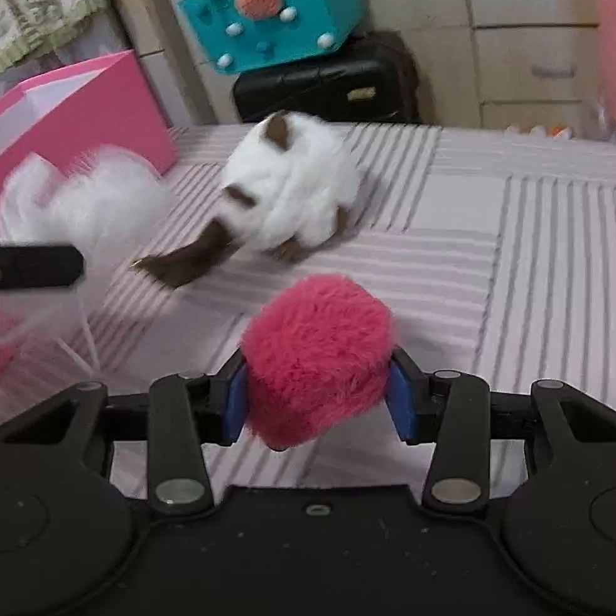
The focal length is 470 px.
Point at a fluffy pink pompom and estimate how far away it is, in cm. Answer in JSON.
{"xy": [315, 349], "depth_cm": 12.9}
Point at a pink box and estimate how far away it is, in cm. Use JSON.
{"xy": [61, 114], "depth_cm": 28.8}
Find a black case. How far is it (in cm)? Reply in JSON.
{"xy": [368, 80], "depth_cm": 83.1}
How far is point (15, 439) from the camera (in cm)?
6.5
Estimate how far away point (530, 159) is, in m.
0.292
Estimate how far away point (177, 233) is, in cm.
32.6
